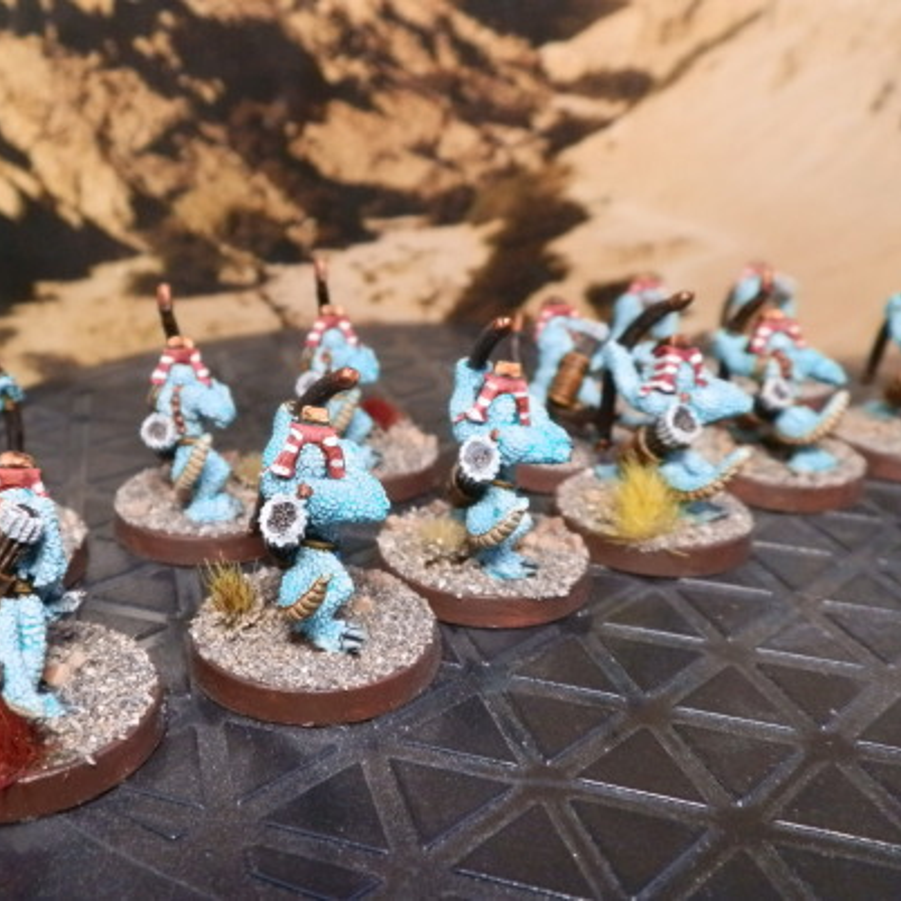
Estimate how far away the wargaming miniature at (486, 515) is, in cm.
10.9
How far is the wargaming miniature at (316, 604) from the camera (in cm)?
9.4
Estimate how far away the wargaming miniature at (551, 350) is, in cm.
14.4
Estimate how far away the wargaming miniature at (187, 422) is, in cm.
12.1
